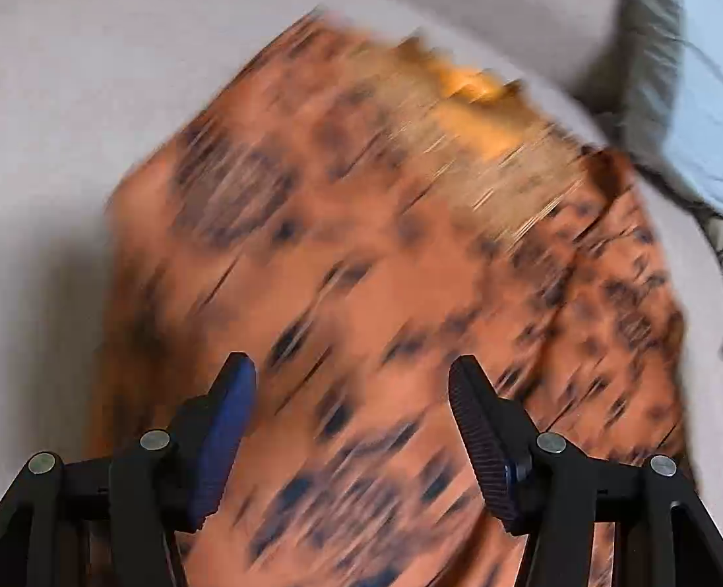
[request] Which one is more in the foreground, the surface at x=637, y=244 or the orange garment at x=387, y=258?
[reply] The orange garment at x=387, y=258 is in front.
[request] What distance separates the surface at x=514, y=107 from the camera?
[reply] 32.4 cm or so.
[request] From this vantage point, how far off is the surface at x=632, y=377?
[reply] Its depth is about 25.8 cm.
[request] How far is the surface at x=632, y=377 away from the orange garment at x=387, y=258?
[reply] The distance is about 21.5 cm.
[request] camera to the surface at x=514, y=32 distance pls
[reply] Estimated at 45.0 cm.
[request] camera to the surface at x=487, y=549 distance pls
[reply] It's roughly 16.4 cm from the lens.
